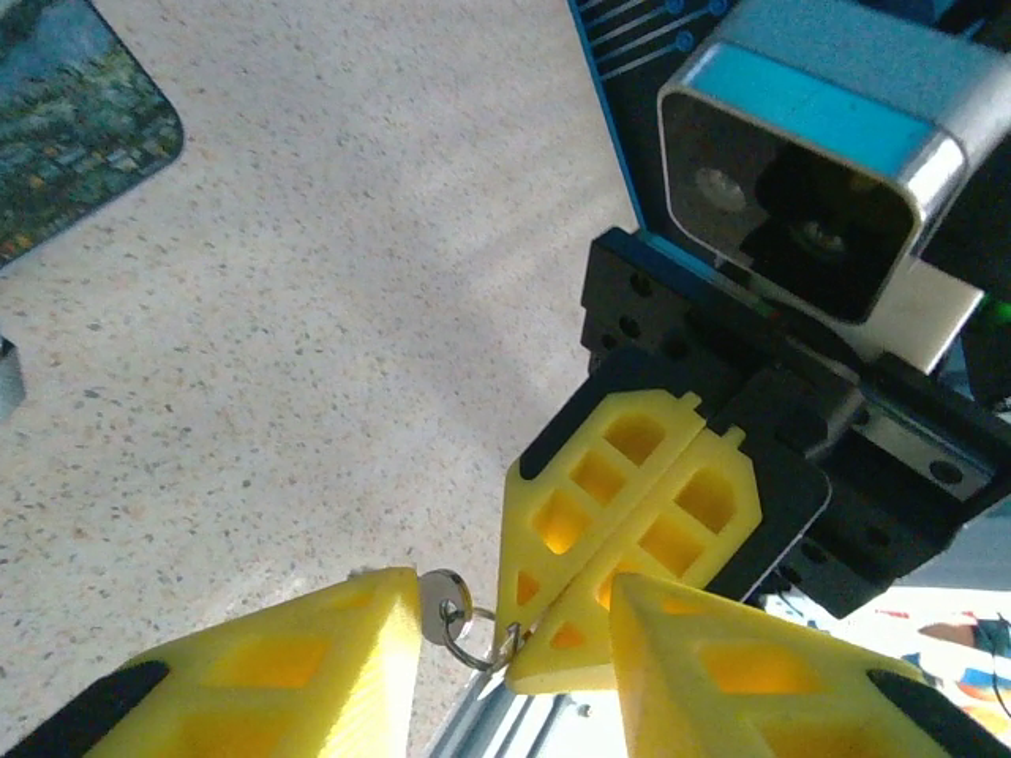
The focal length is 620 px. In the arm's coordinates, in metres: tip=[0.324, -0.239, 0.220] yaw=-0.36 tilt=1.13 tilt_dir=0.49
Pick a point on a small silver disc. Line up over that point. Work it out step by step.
Small silver disc: pixel (441, 604)
Where the gripper would land: (35, 570)
Gap right in the picture ≈ 0.028 m
Gap up in the picture ≈ -0.003 m
Picture right, in the arm's axes = (cos(yaw), sin(yaw)) = (cos(-0.36), sin(-0.36)) = (0.936, -0.352)
Picture up, in the arm's axes = (-sin(yaw), cos(yaw)) = (0.352, 0.936)
Move = gap right × picture right + gap up × picture up = 0.028 × (0.936, -0.352) + (-0.003) × (0.352, 0.936) = (0.025, -0.013) m
Target = tip + move = (0.324, -0.239) + (0.025, -0.013) = (0.349, -0.252) m
Distance to move = √(0.025² + (-0.013)²) = 0.028 m
Lined up before the move (within 0.02 m)? 0.028 ≥ 0.02, so no
